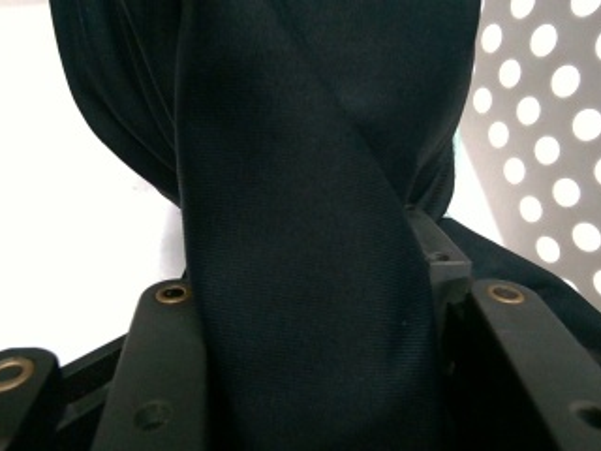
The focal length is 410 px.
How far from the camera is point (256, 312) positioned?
6.5 cm

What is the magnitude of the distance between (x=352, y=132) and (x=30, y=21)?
0.165 metres

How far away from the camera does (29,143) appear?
14.8cm

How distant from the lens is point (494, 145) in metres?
0.155

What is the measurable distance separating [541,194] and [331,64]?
0.103 meters

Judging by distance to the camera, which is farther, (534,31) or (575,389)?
(534,31)

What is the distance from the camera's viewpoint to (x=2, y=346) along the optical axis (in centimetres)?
12.9

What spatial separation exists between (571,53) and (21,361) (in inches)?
6.01

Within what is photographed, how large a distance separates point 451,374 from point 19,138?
163mm

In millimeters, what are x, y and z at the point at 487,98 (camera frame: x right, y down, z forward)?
(70, -48, 154)

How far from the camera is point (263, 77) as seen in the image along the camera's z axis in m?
0.067

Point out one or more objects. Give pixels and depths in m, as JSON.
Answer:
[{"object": "black fabric garment", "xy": [305, 245], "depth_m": 0.067}]

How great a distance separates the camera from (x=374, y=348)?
0.065 m

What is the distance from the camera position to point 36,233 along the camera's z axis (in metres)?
0.139

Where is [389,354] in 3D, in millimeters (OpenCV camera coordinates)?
(14, 21, 65)

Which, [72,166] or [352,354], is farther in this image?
[72,166]

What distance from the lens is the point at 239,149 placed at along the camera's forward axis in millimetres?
68
